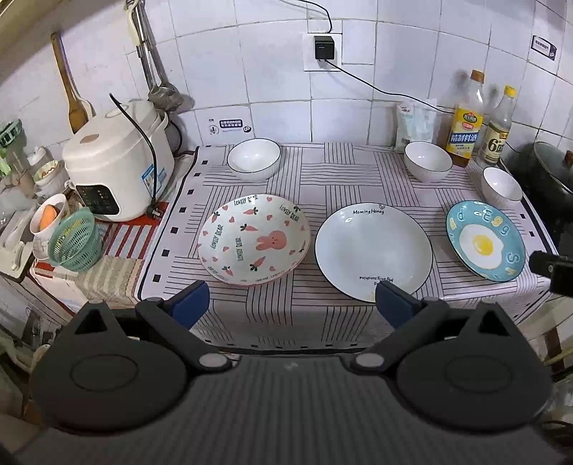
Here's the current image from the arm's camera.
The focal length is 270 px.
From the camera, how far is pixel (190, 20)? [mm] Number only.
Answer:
439
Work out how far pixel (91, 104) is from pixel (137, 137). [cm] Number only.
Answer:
35.7
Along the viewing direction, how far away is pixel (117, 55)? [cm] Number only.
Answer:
47.6
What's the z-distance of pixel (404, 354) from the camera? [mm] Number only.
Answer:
62
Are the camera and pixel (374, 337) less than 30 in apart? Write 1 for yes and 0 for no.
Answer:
1
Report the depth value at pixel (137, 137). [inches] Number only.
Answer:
17.9
